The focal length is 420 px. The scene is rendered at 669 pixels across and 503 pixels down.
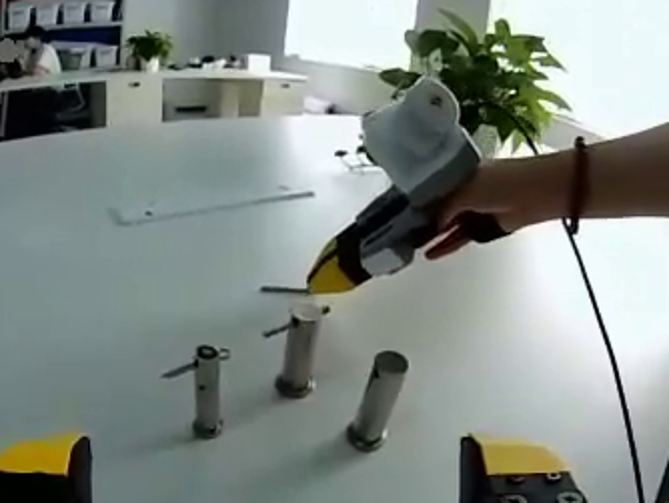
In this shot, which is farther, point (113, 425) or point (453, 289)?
point (453, 289)

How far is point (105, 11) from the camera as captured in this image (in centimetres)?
409.6

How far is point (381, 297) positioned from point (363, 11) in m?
3.713

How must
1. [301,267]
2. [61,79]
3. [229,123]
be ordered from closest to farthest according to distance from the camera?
[301,267]
[229,123]
[61,79]

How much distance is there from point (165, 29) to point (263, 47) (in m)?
1.442

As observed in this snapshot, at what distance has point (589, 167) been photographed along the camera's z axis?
0.818ft

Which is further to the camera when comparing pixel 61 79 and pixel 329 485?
pixel 61 79

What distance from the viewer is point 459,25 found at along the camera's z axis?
0.786m

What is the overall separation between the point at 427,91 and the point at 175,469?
27.7 centimetres

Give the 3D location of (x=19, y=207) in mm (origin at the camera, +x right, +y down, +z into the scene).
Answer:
(-428, -63, 463)

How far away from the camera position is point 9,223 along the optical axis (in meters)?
0.419

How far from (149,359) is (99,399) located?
52 millimetres

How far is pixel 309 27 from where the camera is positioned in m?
3.994

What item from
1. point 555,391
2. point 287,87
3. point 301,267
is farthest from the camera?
point 287,87

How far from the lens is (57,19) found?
12.228 feet

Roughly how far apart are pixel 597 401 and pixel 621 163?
0.674 ft

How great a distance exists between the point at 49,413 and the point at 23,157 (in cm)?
69.1

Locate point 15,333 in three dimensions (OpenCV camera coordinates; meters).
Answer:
(-0.250, 0.066, 0.263)

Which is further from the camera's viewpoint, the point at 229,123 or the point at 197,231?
the point at 229,123

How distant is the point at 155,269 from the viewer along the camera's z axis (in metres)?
0.387

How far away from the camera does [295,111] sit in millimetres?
3550

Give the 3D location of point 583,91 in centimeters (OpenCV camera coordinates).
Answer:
(151.5, -92.9, 208.2)

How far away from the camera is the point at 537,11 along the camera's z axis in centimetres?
215.4
